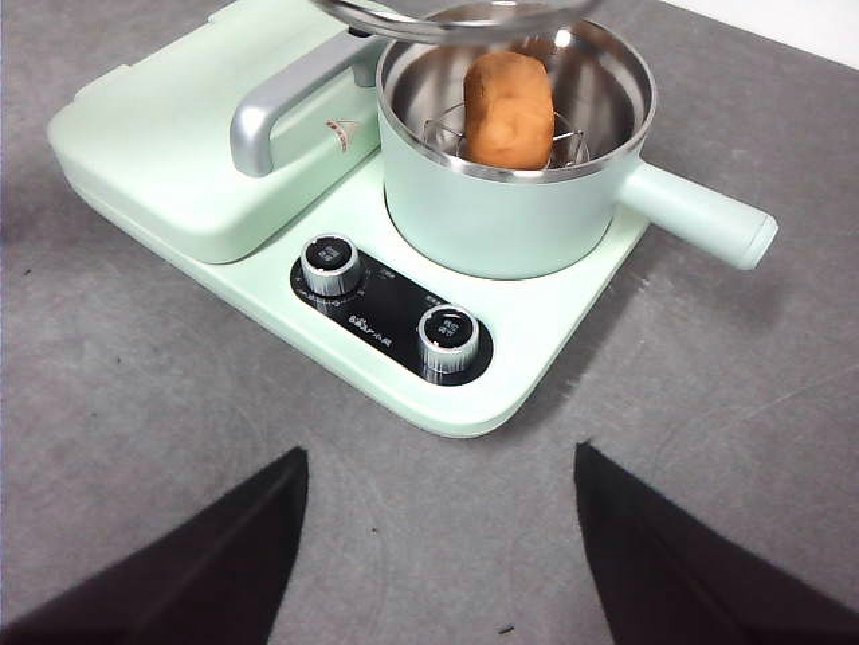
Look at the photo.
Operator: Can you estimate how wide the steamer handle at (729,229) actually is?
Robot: About 2.9cm
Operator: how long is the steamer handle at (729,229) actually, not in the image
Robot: About 7.9cm
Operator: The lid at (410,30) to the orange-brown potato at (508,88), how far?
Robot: About 6.5cm
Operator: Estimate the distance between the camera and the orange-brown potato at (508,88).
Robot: About 33.9cm
